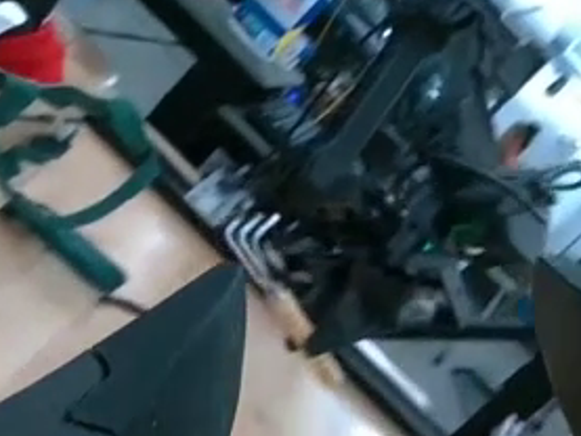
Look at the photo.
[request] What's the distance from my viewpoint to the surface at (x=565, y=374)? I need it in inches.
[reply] roughly 3.7 inches
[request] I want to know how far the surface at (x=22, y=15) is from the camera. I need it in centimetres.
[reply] roughly 35.3 centimetres
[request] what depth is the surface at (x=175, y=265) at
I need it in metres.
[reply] roughly 0.660 metres
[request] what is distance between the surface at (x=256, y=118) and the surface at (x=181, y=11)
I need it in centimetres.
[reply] roughly 20.8 centimetres
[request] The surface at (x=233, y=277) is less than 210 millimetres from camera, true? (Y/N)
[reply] Y
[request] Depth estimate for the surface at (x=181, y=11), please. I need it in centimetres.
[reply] roughly 107.1 centimetres
